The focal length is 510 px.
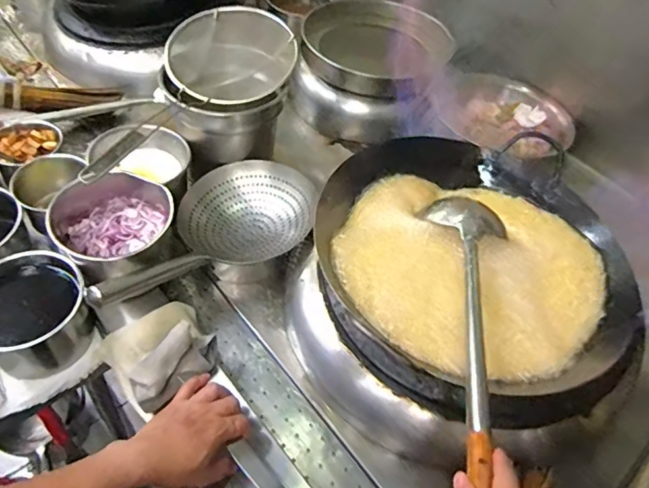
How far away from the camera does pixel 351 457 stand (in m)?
0.71

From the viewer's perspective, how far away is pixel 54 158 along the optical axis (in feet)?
2.75

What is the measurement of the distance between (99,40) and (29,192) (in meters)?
0.48

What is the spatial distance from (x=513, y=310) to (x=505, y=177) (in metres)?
0.28

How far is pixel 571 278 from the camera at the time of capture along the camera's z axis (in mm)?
758

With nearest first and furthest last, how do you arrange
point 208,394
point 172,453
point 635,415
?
point 172,453, point 208,394, point 635,415

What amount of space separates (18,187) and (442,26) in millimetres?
847

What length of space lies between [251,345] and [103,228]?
0.981 feet

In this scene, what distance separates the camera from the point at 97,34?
3.686 feet

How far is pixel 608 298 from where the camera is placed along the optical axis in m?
0.74

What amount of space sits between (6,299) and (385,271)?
0.55 meters

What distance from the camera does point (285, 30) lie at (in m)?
1.00

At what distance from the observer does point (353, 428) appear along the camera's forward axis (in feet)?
2.49

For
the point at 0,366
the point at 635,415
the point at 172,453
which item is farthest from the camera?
the point at 635,415

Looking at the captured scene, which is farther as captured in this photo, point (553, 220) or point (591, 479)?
point (553, 220)

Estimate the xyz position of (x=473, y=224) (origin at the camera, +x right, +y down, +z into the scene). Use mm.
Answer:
(214, -29, 749)

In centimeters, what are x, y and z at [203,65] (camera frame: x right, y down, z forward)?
(-23.0, -34.0, 93.8)

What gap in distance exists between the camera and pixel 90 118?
1.06 m

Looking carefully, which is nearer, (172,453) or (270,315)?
(172,453)

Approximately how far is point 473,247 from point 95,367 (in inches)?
22.37

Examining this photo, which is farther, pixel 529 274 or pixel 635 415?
pixel 635 415

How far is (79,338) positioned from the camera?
75.1 centimetres

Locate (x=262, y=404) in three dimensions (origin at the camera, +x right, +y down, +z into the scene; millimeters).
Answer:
(-91, 233, 743)
